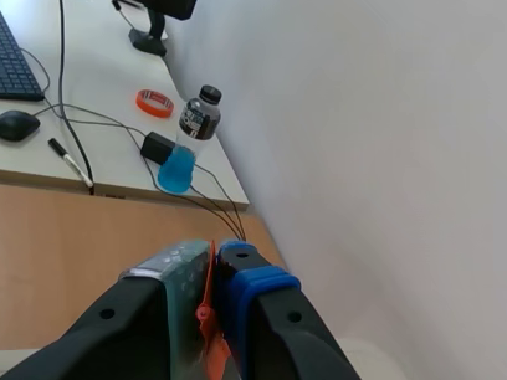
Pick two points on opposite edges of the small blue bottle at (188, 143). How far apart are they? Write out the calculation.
True size ≈ 23.0 cm
Edges: (168, 192), (213, 87)
Size in pixels = √((213 − 168)² + (192 − 87)²) = 114 px
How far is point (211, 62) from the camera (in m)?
1.31
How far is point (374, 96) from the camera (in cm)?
81.3
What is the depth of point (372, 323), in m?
0.81
